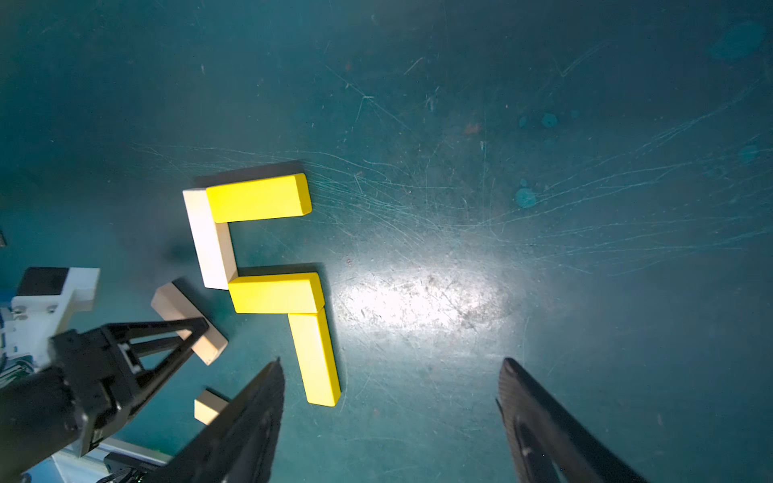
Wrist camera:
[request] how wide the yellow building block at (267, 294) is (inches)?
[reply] About 1.3 inches
